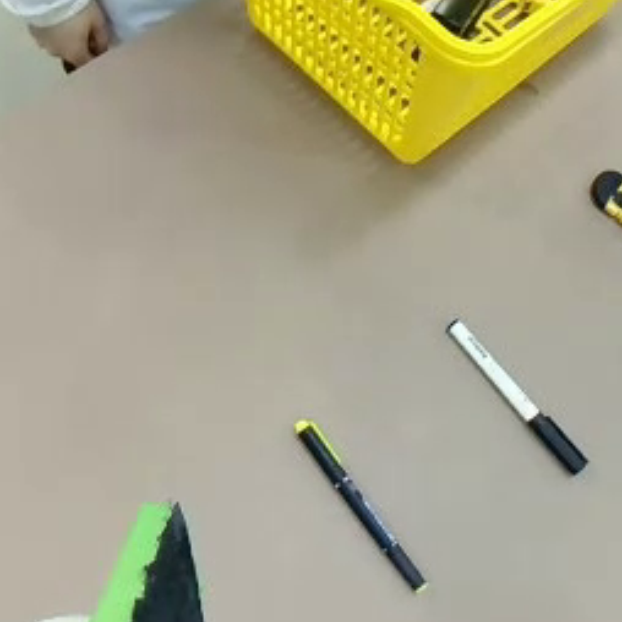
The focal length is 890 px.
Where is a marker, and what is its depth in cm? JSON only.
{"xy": [537, 422], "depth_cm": 59.4}
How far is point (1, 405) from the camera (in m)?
0.540
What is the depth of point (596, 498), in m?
0.583
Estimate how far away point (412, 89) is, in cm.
57.0
